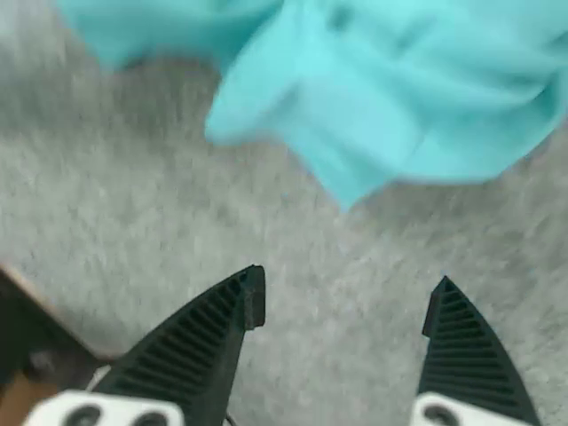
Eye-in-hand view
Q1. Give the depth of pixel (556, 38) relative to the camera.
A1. around 149 millimetres

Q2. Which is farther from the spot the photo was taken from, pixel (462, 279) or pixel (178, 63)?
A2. pixel (462, 279)

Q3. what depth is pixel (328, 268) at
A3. around 216 millimetres

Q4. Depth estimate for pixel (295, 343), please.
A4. around 243 millimetres

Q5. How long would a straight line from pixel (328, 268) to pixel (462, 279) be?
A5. around 73 millimetres

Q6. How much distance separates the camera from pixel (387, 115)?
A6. around 149 millimetres

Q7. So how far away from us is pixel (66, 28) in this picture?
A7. around 162 millimetres

